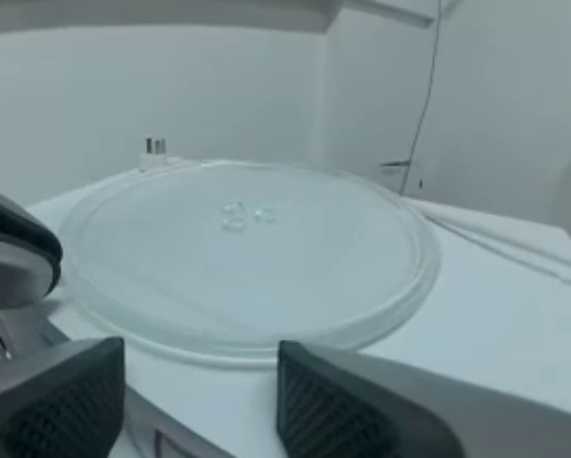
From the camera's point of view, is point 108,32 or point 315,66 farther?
point 315,66

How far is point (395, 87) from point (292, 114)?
23.26 inches

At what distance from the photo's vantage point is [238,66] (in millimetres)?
1150

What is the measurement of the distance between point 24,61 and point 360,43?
138.5 cm

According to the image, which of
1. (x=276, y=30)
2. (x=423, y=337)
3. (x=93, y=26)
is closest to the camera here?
(x=423, y=337)

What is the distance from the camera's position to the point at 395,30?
55.36 inches

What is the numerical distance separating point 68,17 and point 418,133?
1.765 m

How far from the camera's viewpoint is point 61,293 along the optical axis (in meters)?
0.142

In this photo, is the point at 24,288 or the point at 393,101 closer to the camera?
the point at 24,288

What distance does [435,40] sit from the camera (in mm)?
1536

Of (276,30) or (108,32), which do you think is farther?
(276,30)

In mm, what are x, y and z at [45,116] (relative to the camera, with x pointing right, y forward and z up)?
(-791, 813, 369)

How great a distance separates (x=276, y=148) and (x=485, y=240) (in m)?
1.262

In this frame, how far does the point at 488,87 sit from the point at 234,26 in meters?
1.253

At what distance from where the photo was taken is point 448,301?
0.174 meters

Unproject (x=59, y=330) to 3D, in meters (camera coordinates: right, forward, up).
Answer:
(-0.093, 0.111, -0.047)

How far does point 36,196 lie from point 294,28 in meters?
1.255

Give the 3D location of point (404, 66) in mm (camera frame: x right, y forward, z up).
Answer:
(641, 1514, 807)

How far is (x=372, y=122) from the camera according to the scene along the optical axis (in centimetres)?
155.0

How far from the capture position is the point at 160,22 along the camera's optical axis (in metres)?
0.910

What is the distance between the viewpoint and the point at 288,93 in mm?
1334

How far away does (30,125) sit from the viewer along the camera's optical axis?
2.602 ft

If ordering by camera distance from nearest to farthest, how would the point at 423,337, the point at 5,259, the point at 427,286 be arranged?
1. the point at 5,259
2. the point at 423,337
3. the point at 427,286
